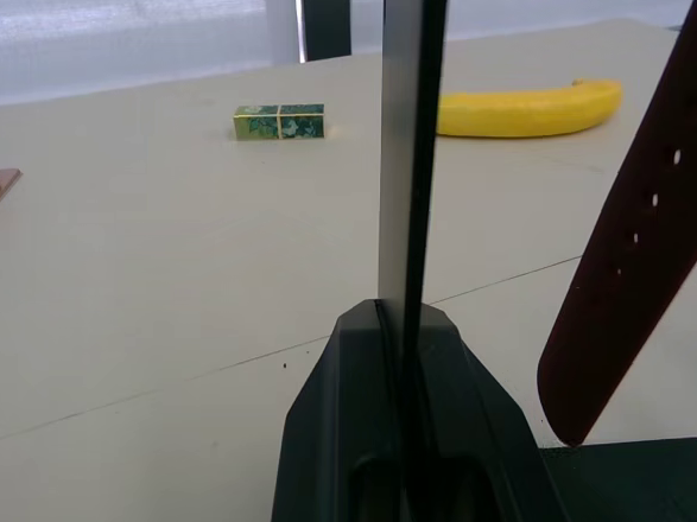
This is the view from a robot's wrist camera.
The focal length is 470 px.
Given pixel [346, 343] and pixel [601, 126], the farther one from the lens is pixel [601, 126].
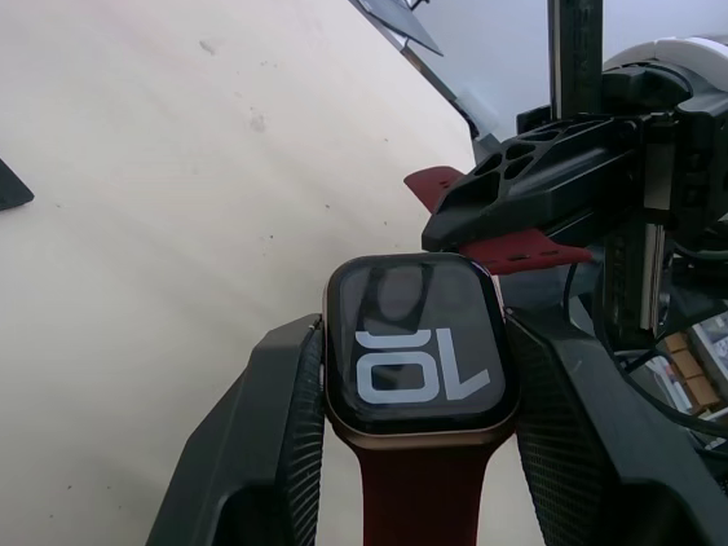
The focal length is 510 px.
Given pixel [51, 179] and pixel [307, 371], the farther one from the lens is pixel [51, 179].
